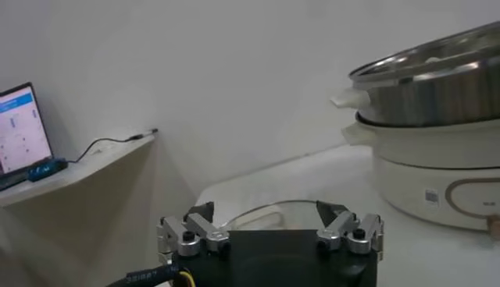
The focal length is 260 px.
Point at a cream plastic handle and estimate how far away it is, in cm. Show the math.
Position in the image: (353, 97)
Opposite edges: (330, 98), (369, 98)
Apparent size = 369 − 330 = 39 px
Physical size ≈ 6.0 cm
Distance = focal length × physical size / apparent size = 260 × 6.0 / 39 = 40.0 cm
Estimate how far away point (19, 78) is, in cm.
76.8
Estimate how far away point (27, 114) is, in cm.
74.5
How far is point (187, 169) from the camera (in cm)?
80.8
